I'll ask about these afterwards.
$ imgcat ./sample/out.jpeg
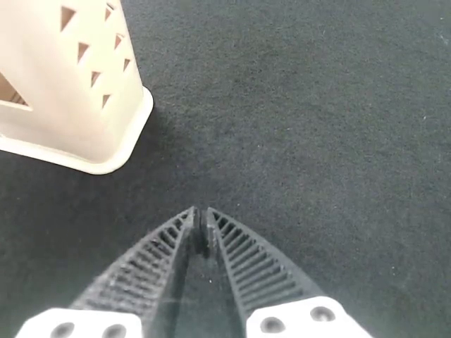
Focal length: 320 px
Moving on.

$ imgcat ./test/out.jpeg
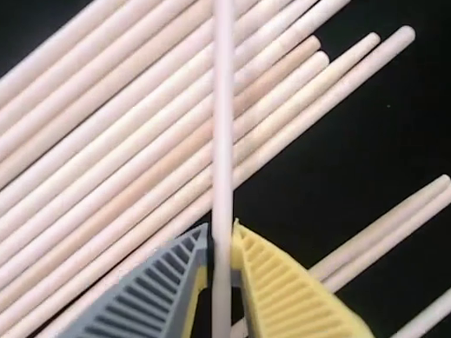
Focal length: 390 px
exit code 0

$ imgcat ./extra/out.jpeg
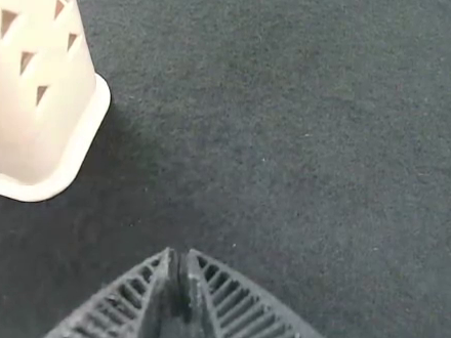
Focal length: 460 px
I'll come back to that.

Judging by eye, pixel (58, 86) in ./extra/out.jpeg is 16.9 centimetres from the camera.
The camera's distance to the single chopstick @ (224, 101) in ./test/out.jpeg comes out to 11.8 centimetres.
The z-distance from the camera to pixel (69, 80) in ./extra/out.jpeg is 17.7 centimetres.
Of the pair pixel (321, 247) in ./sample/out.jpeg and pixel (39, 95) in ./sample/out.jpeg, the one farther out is pixel (321, 247) in ./sample/out.jpeg.
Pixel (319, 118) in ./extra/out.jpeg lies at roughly 20.8 centimetres from the camera.
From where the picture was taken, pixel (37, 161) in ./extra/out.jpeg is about 16.9 centimetres away.
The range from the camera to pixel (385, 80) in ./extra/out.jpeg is 22.0 centimetres.
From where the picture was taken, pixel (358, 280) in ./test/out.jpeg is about 13.5 centimetres away.
